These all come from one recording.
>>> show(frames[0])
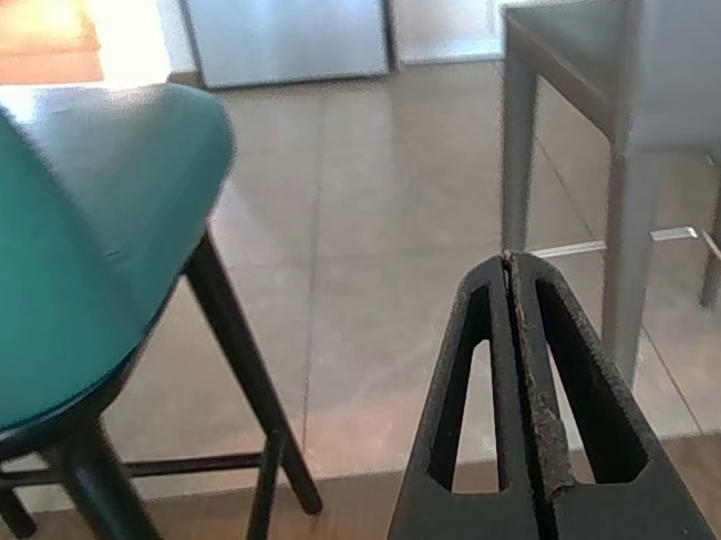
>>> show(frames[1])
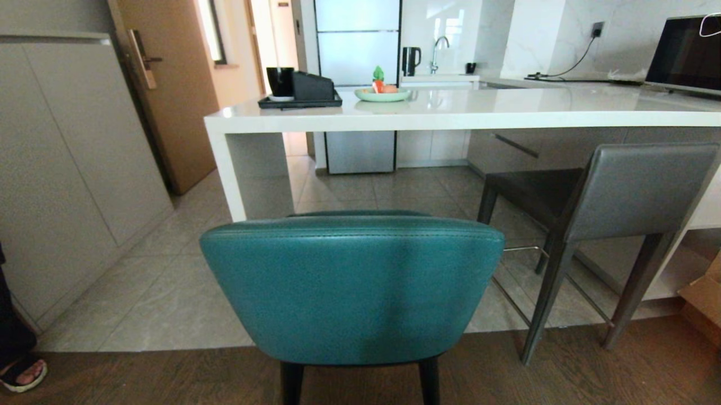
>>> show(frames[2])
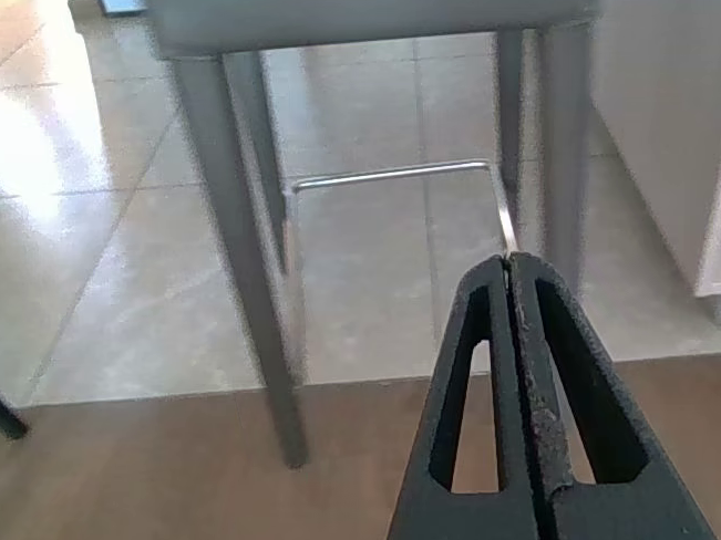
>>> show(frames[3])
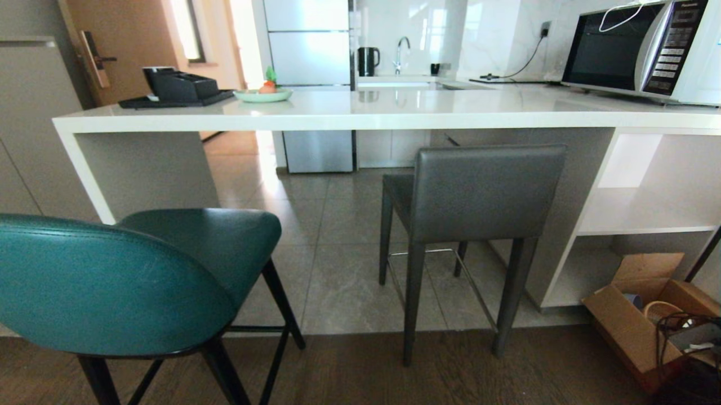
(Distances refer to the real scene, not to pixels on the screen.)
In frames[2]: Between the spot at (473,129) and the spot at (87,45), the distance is 132.6 cm.
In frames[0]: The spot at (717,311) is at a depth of 125.9 cm.
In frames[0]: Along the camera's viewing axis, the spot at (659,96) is 62.3 cm out.
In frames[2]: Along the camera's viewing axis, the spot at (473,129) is 162.3 cm out.
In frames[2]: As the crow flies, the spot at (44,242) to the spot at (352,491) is 86.9 cm.
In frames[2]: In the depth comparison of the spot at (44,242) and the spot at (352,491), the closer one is the spot at (352,491).
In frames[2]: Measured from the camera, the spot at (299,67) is 202.0 cm away.
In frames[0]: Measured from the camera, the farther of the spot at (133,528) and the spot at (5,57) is the spot at (5,57).
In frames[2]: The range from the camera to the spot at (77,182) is 162.8 cm.
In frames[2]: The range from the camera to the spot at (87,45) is 230.9 cm.
